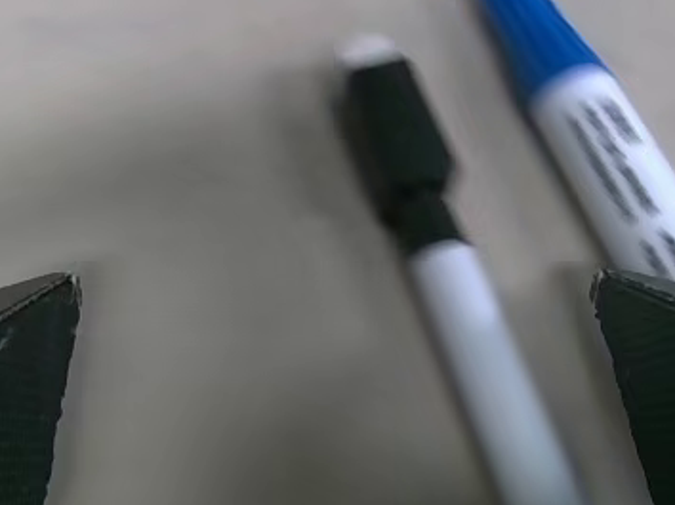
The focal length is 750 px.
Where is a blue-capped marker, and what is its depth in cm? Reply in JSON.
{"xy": [651, 229], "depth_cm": 10.0}
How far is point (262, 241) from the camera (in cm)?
11.3
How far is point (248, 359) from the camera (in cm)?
10.3
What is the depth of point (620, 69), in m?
0.129
